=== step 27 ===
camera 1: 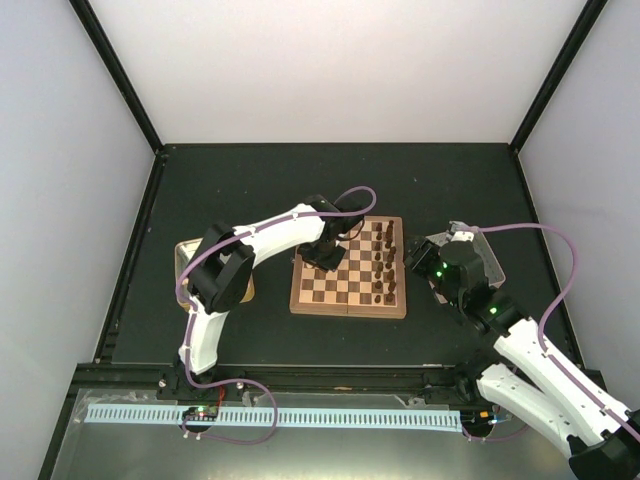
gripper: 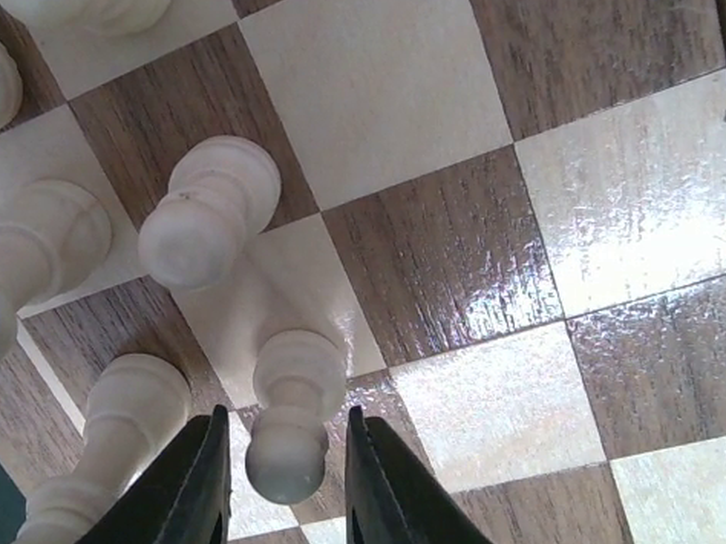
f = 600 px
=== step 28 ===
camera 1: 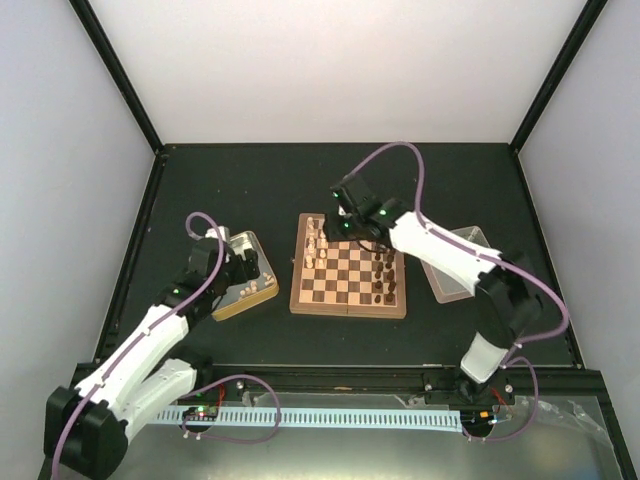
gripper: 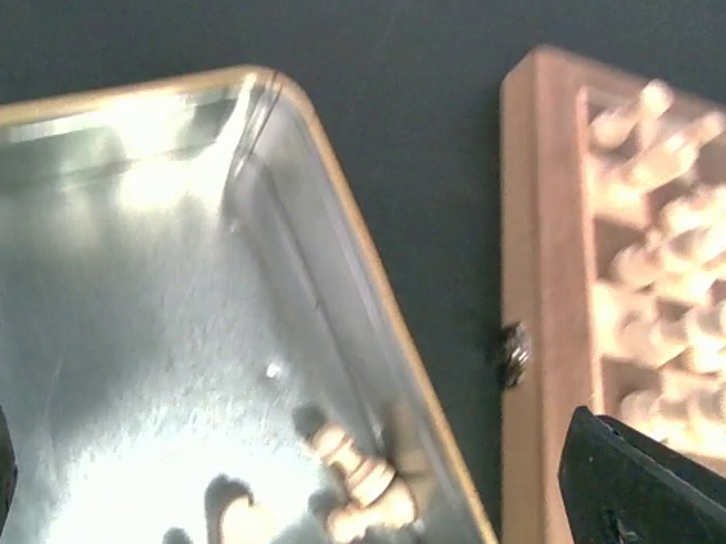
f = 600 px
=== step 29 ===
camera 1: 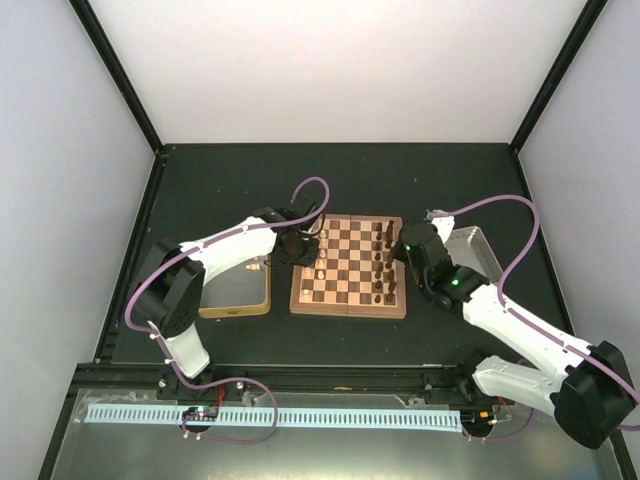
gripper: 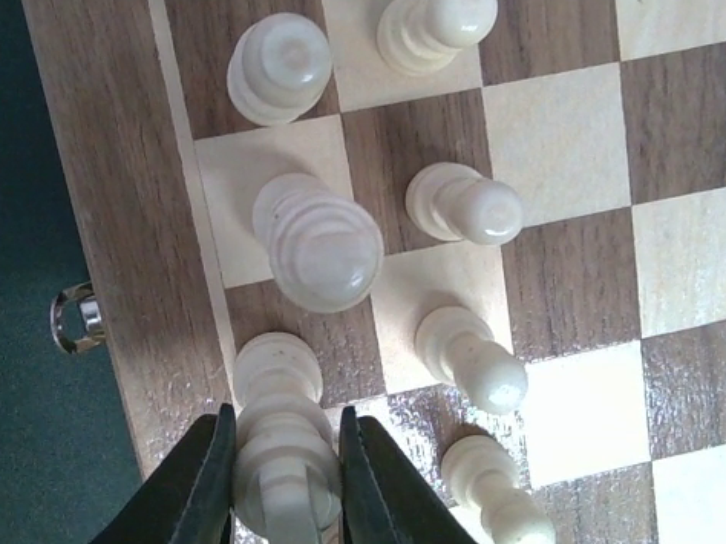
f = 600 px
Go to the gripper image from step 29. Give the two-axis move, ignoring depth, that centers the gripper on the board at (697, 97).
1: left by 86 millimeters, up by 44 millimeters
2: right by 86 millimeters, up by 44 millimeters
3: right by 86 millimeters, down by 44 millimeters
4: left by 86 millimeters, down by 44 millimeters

2

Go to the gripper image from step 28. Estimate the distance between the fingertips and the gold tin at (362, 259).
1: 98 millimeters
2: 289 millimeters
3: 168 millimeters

1

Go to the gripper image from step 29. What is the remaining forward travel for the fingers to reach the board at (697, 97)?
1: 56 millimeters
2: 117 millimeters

1

